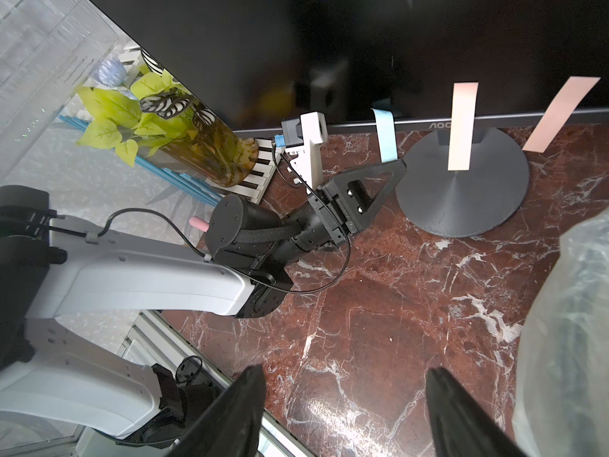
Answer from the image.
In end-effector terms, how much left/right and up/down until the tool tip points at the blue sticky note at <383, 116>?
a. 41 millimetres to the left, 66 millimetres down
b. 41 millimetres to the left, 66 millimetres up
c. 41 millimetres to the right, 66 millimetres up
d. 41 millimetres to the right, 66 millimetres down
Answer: c
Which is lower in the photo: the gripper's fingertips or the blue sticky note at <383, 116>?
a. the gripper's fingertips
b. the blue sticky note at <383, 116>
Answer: a
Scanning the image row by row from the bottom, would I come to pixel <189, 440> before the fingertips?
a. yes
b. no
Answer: a
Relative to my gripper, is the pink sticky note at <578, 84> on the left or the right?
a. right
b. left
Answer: a
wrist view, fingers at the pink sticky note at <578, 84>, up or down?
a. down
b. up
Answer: b
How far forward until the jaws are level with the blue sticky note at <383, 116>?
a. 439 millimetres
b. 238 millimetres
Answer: b
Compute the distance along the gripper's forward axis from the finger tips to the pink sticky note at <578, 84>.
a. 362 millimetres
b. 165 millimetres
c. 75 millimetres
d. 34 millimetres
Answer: b
